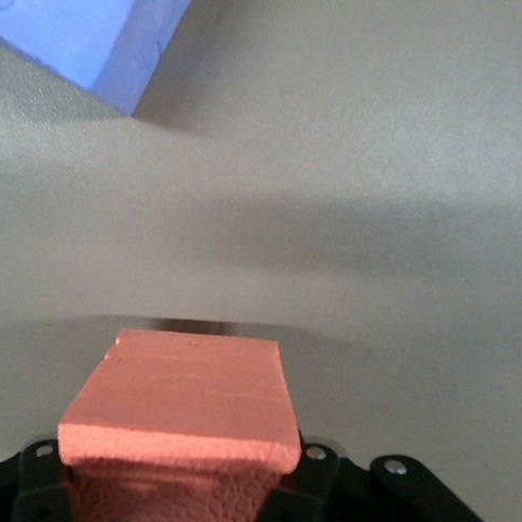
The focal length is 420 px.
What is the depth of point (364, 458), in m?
0.204
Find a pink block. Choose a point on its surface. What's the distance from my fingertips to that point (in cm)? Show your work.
Where the fingertips would meet: at (191, 425), depth ≈ 16.4 cm
Pink block: at (178, 430), depth ≈ 10.0 cm
Ahead = object depth - fingertip depth = 10.0 - 16.4 = -6.4 cm
Right of the fingertips ≈ 0.1 cm
Down from the fingertips ≈ -2.3 cm
Distance = sqrt(ahead^2 + right^2 + down^2) = sqrt((-6.4)^2 + 0.1^2 + (-2.3)^2) = 6.8 cm
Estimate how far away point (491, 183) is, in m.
0.177
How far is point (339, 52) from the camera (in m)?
0.163
